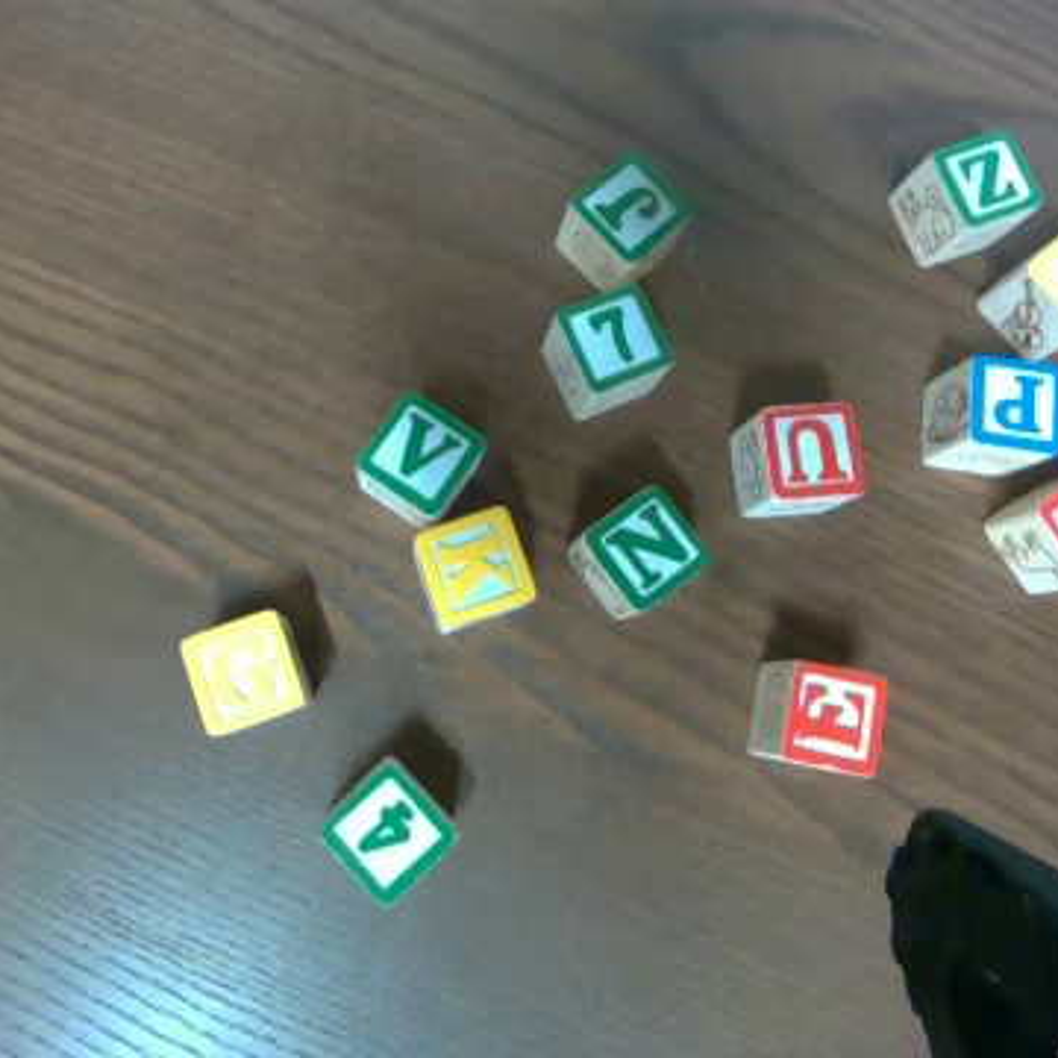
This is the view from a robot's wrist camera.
Checking: how far is the red-lettered cube seen at (x=818, y=718) from my camera right now (centimetres)? Digits only. -> 28.3
Could you tell me the width of the plain-looking yellow block seen at (x=236, y=656) (centimetres)? Digits only. -> 3.2
